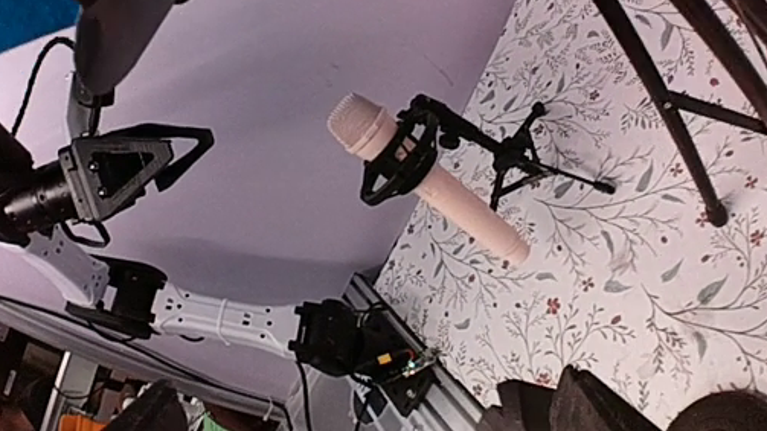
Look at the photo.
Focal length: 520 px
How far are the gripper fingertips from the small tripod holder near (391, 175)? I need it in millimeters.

Something like 348 millimeters.

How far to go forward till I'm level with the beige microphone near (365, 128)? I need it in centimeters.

The beige microphone near (365, 128): 33.2 centimeters.

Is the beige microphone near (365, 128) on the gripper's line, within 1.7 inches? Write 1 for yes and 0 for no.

0

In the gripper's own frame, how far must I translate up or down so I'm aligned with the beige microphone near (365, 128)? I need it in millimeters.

Move the gripper 86 millimeters down.

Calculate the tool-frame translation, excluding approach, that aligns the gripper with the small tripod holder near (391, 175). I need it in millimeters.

Move 22 millimeters right and 126 millimeters down.

